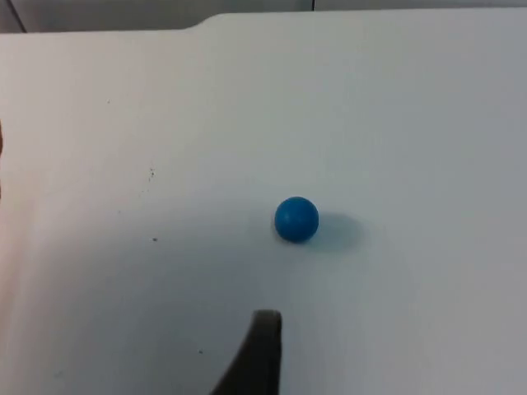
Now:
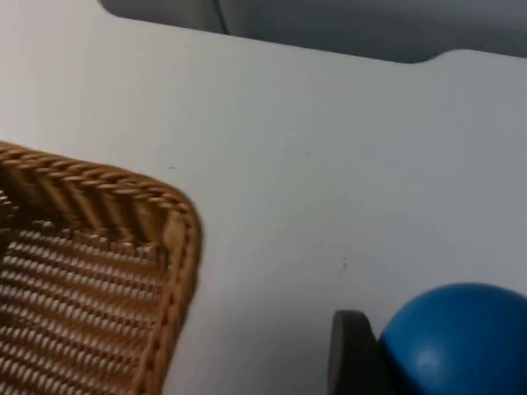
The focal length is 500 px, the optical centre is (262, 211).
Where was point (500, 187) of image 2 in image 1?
[267, 76]
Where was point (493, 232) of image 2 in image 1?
[269, 105]
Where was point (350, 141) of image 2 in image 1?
[150, 67]
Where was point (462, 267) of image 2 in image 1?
[252, 132]
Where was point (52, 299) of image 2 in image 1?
out of view
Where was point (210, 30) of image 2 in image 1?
[16, 23]
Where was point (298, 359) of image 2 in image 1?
[140, 225]
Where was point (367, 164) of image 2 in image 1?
[167, 80]
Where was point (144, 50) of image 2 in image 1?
out of view
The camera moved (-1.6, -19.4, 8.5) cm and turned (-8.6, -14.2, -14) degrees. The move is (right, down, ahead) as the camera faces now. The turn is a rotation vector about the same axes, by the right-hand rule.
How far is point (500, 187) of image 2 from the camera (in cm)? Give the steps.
Same point in image 1: (267, 76)
Lens distortion: small
Without the rotation = (267, 76) rotated by (8.6, 14.2, 14) degrees = (443, 6)
Shift in y = 6 - 187 = -181 px
Pixels from centre = 6 - 211 = -205 px
Depth = (focal length * move down - pixels from centre * move ahead) / shift = (500 * (-19.4) - (-205) * 8.5) / (-181) = (-9700 - (-1742.5)) / (-181) = -7957.5 / (-181) = 44.0 cm
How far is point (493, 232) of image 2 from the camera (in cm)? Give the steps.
Same point in image 1: (269, 105)
Lens distortion: small
Without the rotation = (269, 105) rotated by (8.6, 14.2, 14) degrees = (436, 39)
Shift in y = 39 - 232 = -193 px
Pixels from centre = 39 - 211 = -172 px
Depth = (focal length * move down - pixels from centre * move ahead) / shift = (500 * (-19.4) - (-172) * 8.5) / (-193) = (-9700 - (-1462)) / (-193) = -8238 / (-193) = 42.7 cm
